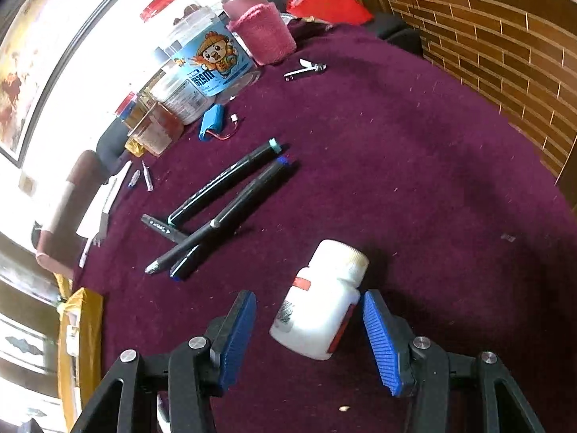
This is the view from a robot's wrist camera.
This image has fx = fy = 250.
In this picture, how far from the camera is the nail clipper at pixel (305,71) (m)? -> Depth: 0.265 metres.
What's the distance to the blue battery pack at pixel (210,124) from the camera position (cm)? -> About 29.5 centimetres.
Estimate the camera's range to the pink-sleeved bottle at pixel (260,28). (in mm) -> Close to 273 millimetres.
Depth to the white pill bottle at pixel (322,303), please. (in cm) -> The depth is 10.9 centimetres.
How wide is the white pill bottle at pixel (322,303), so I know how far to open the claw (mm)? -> The white pill bottle at pixel (322,303): about 32 millimetres.
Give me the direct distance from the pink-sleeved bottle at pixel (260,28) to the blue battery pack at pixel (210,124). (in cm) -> Around 17.7 centimetres.
